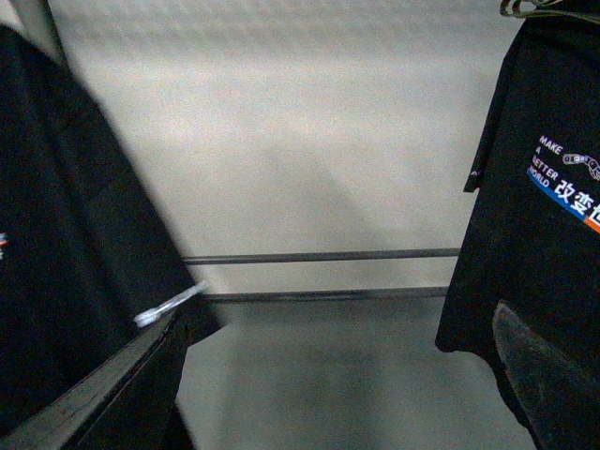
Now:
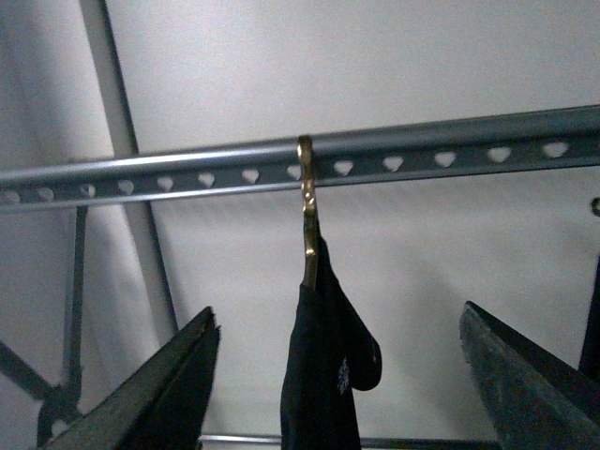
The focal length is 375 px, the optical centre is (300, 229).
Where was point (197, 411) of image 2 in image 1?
on the gripper
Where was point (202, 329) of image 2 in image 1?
on the gripper
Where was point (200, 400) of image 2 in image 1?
on the gripper
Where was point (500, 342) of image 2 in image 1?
on the gripper
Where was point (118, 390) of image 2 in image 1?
on the gripper
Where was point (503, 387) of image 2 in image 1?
on the gripper
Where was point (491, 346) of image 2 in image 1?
on the gripper
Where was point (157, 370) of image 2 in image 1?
on the gripper
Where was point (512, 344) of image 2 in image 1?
on the gripper
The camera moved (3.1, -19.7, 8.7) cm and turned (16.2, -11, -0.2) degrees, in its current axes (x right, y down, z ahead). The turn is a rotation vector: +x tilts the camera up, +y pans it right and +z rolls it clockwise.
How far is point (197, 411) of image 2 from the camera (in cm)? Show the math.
Match in image 1: it moves with the camera, so can't triangulate
Depth: about 8.8 cm
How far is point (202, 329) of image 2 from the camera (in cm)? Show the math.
Match in image 1: it moves with the camera, so can't triangulate
Depth: about 8.9 cm
